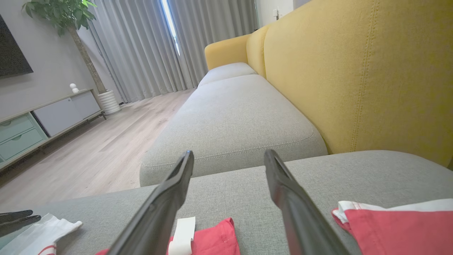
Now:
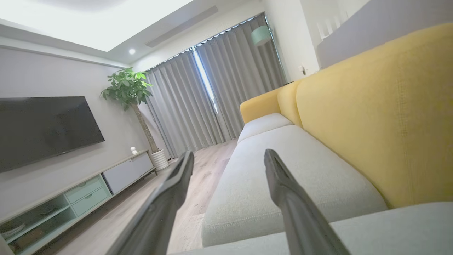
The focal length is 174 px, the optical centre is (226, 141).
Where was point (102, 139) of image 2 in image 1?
[30, 70]
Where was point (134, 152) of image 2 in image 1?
[75, 90]
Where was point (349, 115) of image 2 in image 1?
[312, 57]
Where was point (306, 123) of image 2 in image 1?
[269, 72]
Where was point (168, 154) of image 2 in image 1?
[120, 97]
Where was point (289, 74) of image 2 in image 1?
[262, 19]
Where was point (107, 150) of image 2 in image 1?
[37, 84]
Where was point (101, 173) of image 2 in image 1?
[31, 111]
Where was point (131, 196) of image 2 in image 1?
[73, 140]
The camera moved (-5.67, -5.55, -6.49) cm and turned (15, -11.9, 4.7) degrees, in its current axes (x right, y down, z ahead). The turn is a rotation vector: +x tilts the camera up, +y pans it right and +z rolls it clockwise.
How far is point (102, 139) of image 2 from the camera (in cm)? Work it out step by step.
Match in image 1: (30, 70)
Lens distortion: too large to triangulate
Estimated depth: about 255.3 cm
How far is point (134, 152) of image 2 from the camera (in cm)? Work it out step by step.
Match in image 1: (75, 90)
Lens distortion: too large to triangulate
Estimated depth: about 295.7 cm
